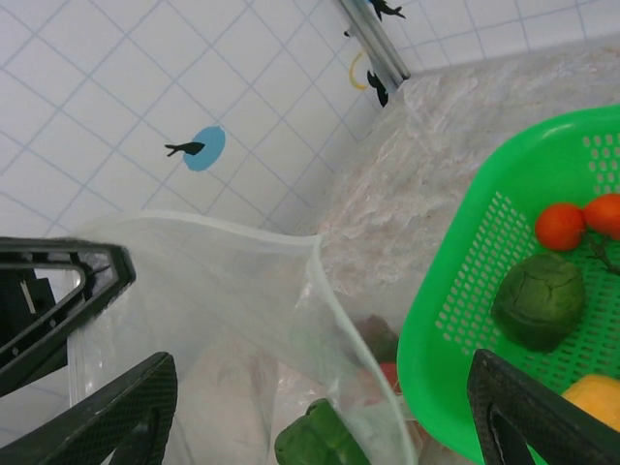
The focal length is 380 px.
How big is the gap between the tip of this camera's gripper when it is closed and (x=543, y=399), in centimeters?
4.8

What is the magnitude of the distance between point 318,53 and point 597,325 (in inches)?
23.83

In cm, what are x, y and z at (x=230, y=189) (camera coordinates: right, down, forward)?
(-14.4, -7.5, 65.6)

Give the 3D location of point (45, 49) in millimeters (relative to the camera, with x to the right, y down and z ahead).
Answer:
(-349, -238, 486)

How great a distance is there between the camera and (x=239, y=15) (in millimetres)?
604

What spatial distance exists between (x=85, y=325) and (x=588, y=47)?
59.9 cm

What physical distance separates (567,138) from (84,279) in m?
0.341

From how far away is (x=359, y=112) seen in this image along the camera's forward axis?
2.506 ft

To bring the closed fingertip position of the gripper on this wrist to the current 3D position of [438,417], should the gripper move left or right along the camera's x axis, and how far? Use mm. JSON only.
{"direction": "right", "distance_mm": 74}

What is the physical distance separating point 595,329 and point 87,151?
619 millimetres

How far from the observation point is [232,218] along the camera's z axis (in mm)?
669

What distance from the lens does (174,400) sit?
3.72 inches

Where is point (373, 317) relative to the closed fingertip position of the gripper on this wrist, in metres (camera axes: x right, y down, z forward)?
(0.067, 0.062, 0.342)

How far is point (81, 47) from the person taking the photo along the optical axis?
50.6 cm

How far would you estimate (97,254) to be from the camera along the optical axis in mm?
139

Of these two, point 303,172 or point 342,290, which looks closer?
point 342,290

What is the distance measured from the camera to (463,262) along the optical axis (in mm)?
295

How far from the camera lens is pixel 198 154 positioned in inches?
24.21

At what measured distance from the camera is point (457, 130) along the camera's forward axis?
0.537 metres

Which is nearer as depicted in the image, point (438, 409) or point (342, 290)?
point (438, 409)

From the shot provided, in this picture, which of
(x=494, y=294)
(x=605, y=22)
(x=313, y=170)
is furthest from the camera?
(x=313, y=170)

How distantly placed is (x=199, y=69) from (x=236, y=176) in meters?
0.179

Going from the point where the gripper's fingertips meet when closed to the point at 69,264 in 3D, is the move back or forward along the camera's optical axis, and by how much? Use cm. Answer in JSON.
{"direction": "forward", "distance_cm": 4.2}

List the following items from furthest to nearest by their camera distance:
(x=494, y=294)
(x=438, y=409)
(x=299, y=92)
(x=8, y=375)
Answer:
1. (x=299, y=92)
2. (x=494, y=294)
3. (x=438, y=409)
4. (x=8, y=375)

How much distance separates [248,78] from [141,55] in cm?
16.6

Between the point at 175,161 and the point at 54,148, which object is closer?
the point at 54,148

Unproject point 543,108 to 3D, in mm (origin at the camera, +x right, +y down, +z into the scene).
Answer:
(279, -151, 454)
